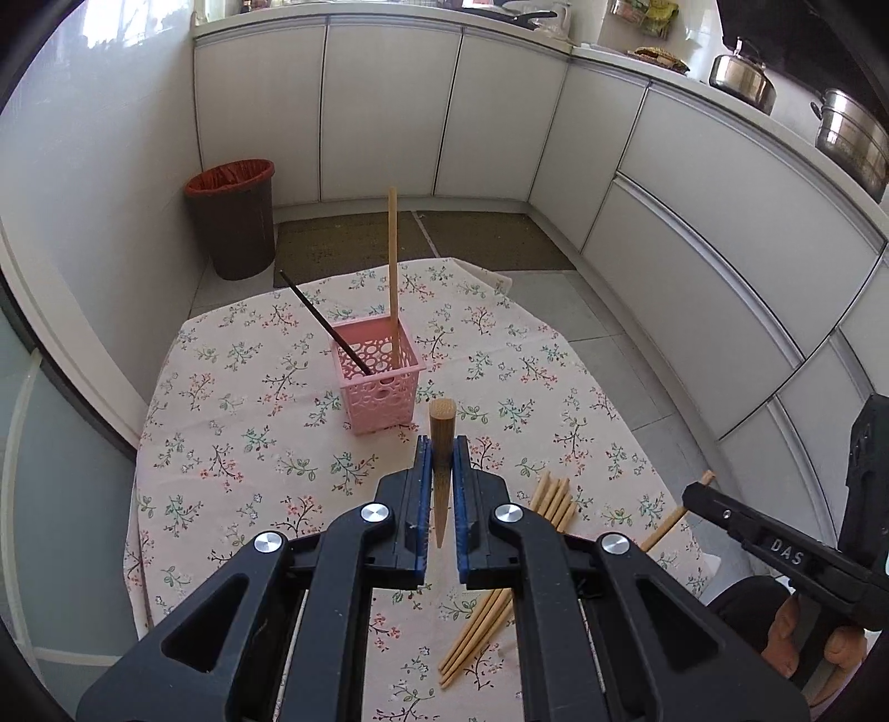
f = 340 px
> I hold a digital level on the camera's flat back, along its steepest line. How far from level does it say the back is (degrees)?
40 deg.
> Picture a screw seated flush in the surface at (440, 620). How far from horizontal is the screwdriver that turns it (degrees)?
90 deg.
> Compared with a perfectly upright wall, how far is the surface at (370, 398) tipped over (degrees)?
2 deg.
